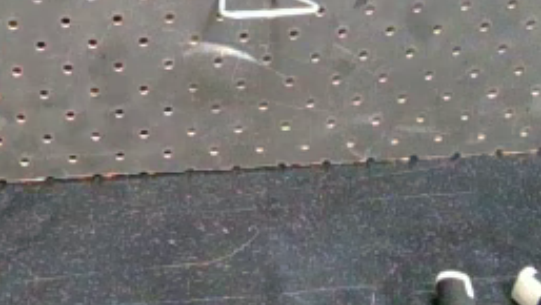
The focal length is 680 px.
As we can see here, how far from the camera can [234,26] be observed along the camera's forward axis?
346 millimetres

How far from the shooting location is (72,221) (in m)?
0.335

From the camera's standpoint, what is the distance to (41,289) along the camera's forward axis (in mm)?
297

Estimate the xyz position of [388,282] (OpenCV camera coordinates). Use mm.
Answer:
(50, 58, 332)

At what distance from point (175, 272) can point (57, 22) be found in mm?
132

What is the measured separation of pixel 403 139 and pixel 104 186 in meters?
0.170

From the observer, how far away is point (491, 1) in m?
0.381

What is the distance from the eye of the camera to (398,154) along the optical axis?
1.362 feet

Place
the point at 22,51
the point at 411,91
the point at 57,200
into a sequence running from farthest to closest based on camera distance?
the point at 411,91 → the point at 57,200 → the point at 22,51

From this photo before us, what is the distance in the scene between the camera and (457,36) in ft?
1.269

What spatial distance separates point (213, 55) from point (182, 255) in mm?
102

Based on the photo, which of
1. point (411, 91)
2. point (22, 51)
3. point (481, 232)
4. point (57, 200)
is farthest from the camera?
point (411, 91)

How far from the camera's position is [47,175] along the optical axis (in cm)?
35.9

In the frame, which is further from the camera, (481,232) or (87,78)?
(481,232)

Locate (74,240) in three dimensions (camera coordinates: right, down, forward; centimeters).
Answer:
(-9.5, 4.4, 32.6)

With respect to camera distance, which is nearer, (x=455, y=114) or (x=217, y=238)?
(x=217, y=238)

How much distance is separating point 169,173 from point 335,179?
0.297 ft

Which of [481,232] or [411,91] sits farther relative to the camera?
[411,91]

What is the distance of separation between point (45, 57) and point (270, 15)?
0.114m

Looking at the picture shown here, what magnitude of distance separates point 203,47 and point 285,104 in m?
0.058

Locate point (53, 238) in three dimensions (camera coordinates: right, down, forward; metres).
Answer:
(-0.105, 0.043, 0.325)

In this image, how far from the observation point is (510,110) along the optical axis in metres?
0.421

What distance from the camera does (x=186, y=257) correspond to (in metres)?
0.327
